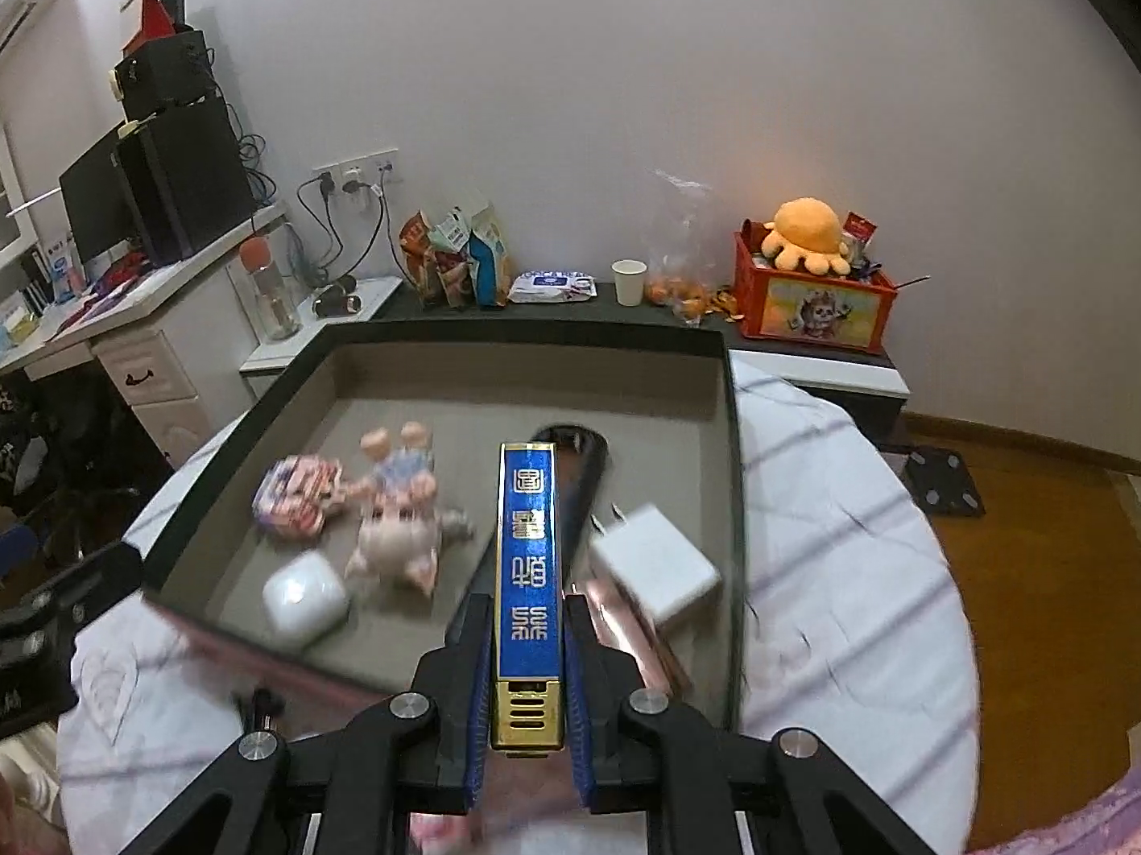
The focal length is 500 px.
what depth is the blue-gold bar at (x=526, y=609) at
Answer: 0.106 m
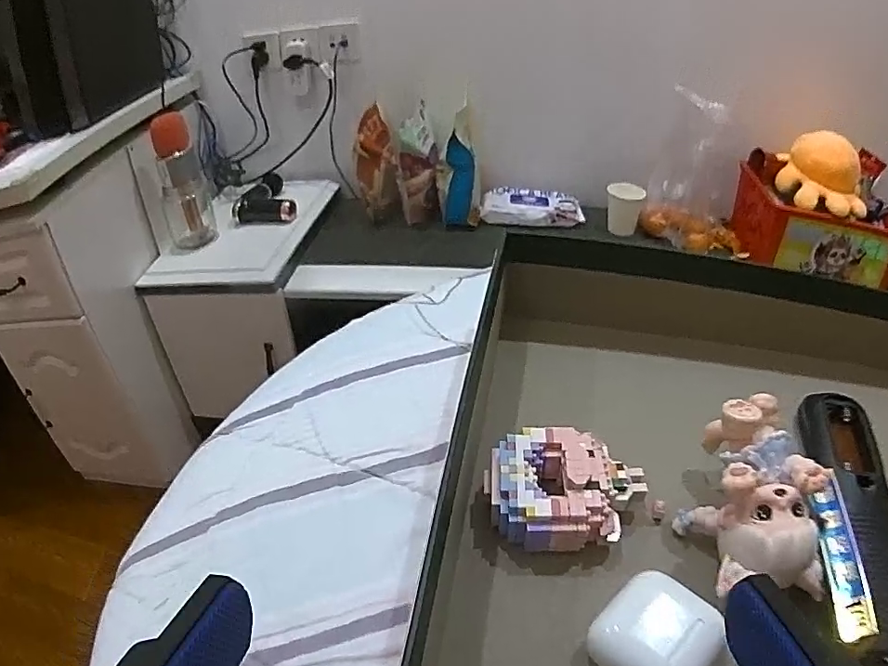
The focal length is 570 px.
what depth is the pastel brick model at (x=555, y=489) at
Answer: 0.226 m
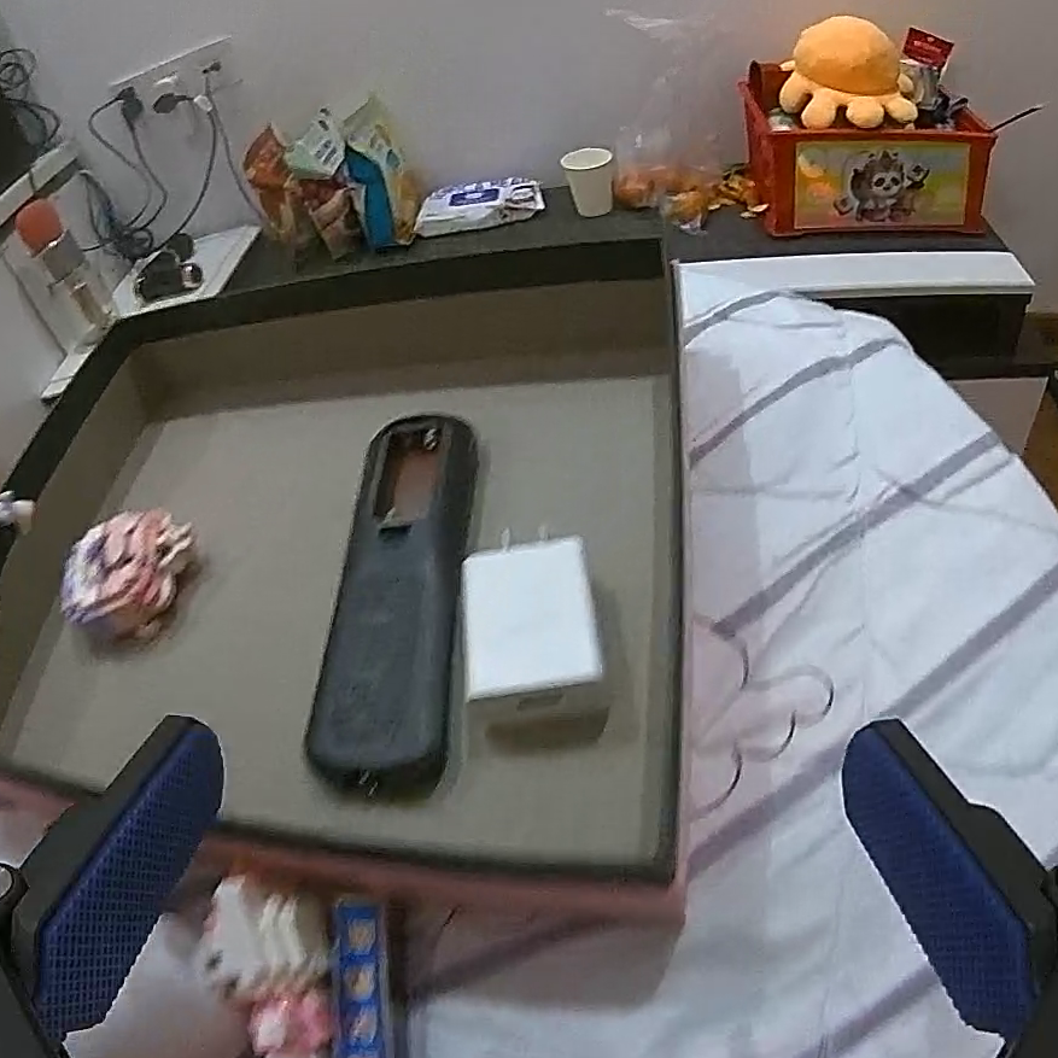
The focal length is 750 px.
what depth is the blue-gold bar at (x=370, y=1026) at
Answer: 0.153 m
